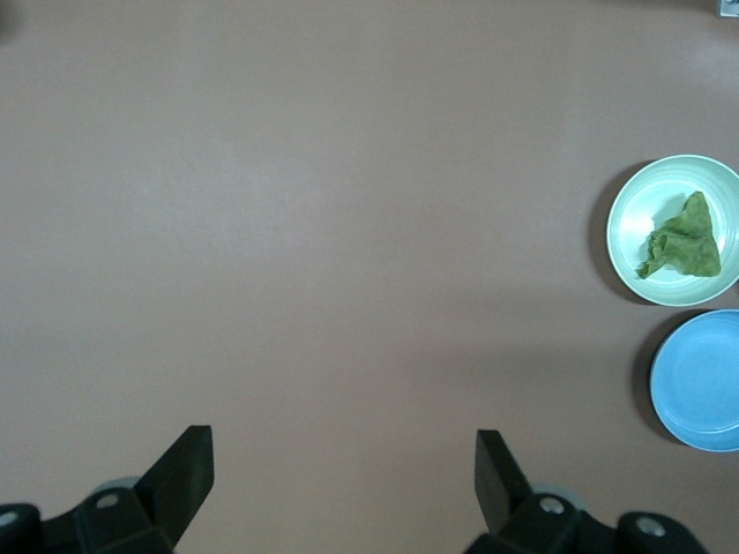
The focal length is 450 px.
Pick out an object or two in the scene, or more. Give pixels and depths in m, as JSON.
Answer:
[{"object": "mint plate", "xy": [631, 225], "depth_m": 0.599}, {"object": "lettuce", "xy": [684, 240], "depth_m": 0.587}, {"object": "blue plate", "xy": [699, 381], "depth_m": 0.619}]

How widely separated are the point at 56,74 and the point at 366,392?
60.1 centimetres

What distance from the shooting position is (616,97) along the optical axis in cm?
59.4

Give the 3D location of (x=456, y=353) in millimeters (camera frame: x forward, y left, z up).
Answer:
(622, -116, -100)

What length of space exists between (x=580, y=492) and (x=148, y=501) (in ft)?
2.23

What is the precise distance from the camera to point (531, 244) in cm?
61.0

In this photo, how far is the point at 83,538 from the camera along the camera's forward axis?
93mm

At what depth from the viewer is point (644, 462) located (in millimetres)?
634

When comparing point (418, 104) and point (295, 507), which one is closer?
point (418, 104)

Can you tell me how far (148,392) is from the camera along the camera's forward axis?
0.63m

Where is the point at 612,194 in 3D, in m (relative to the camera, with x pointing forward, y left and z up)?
(0.604, -0.325, 0.119)

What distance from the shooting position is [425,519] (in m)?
0.64

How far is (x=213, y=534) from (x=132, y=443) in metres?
0.18

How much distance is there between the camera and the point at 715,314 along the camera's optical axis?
1.975 ft

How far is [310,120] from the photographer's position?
0.60 m

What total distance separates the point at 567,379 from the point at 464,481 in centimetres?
20.6

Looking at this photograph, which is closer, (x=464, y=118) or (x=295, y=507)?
(x=464, y=118)
